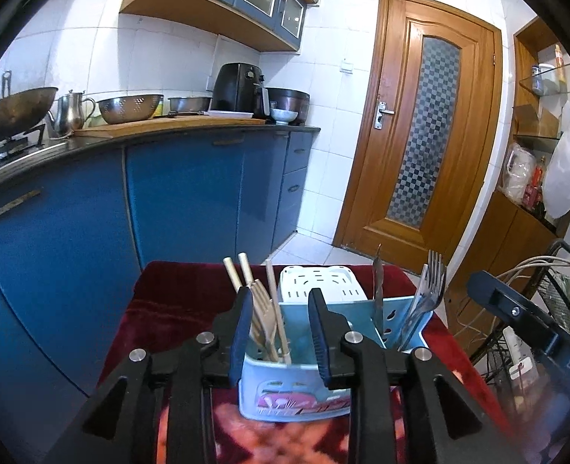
I'm trying to figure out if the red cloth at <164, 316> or the blue caddy at <296, 391> is closer to the camera. Which?
blue caddy
Is the distance from the camera to point <290, 65> greater than the distance to point <478, 234>?
Yes
What distance is point <253, 380> from the camera at (millimetres)? Just the number.
148
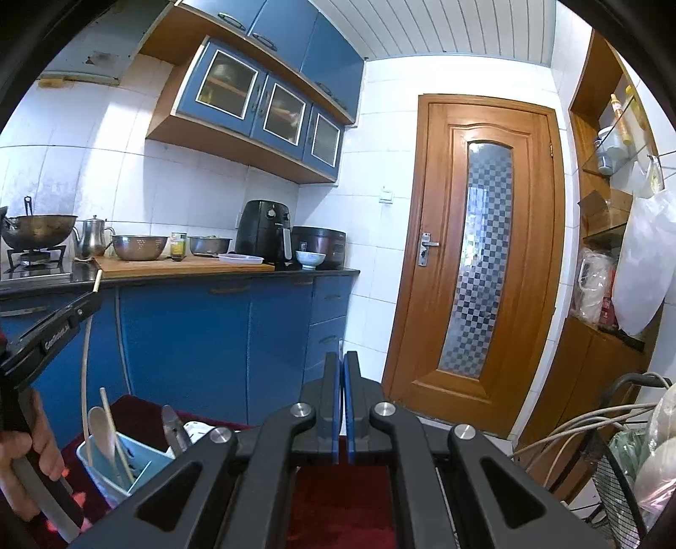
I'm trying to figure out if the red rug at <338, 507> or point <258, 337> is closer to the camera. Which?
red rug at <338, 507>
Is the distance from the camera to point <176, 381> greater than the distance to point <339, 328>?
No
What distance is point <279, 123> from the camera at (millimetres)? Just the number.
1021
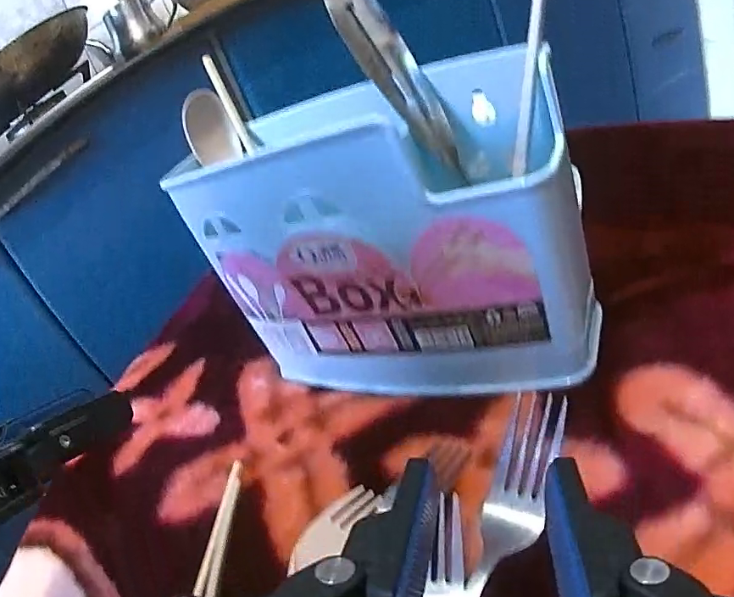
I'm trying to figure out if the wooden spoon at <210, 126> or the light-blue utensil caddy at <400, 261> is closer to the camera. Which?
light-blue utensil caddy
Is the distance from the camera to point <182, 11> greater than the distance to the metal blade at <384, 59>?
Yes
What distance is point <102, 328> from the camera at (millimetres)? Just the number.
683
